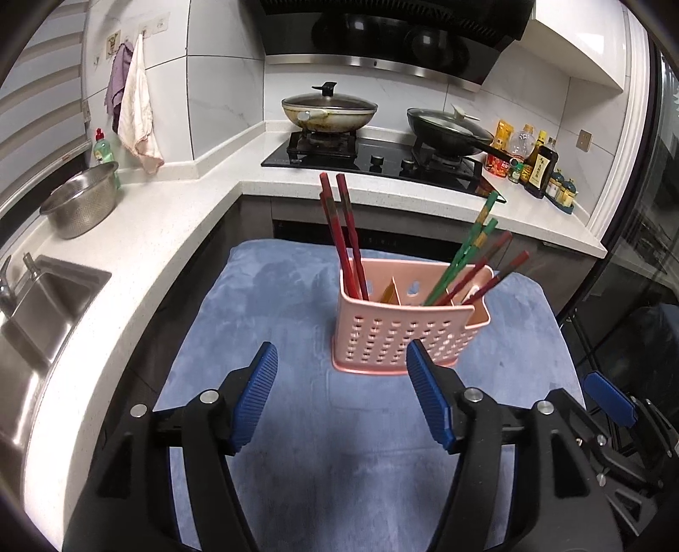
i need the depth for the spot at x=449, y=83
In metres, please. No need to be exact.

0.79

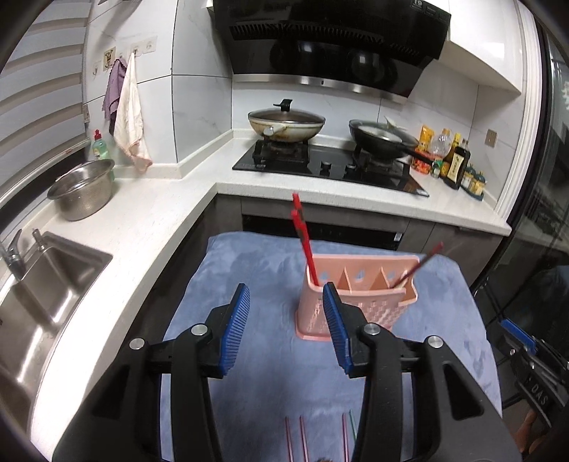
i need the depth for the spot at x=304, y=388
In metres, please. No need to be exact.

0.27

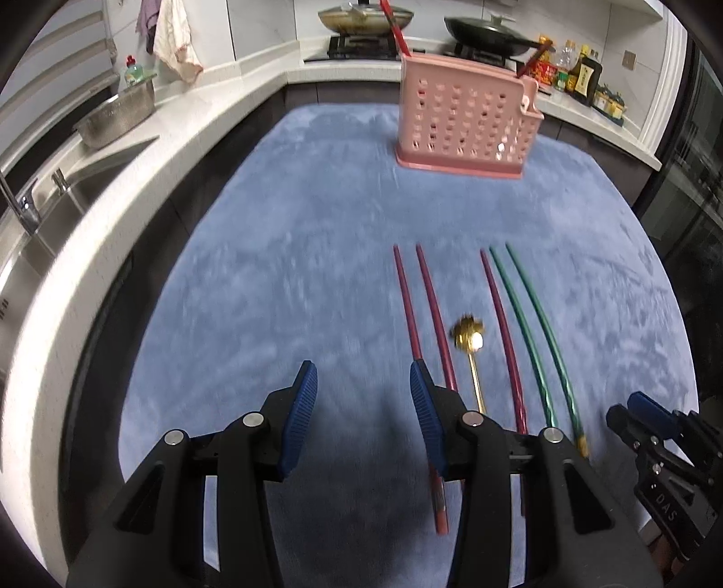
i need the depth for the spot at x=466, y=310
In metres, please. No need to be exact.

0.22

